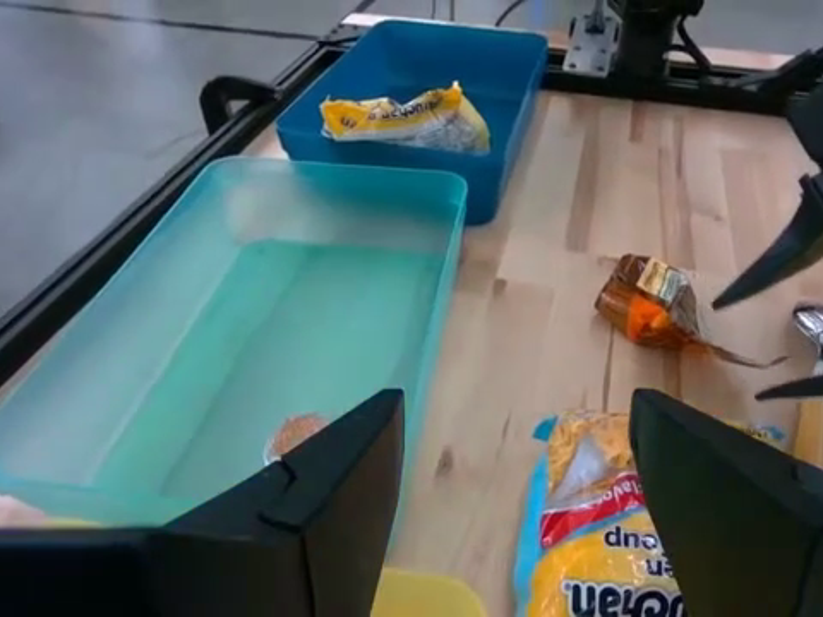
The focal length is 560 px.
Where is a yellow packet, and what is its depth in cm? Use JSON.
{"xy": [438, 120], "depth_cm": 41.7}
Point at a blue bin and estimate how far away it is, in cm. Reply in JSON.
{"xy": [410, 57], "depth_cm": 61.4}
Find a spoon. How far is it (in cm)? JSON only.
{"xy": [818, 319], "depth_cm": 37.2}
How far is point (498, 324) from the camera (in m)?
0.377
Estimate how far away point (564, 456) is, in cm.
26.0
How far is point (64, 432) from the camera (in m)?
0.287
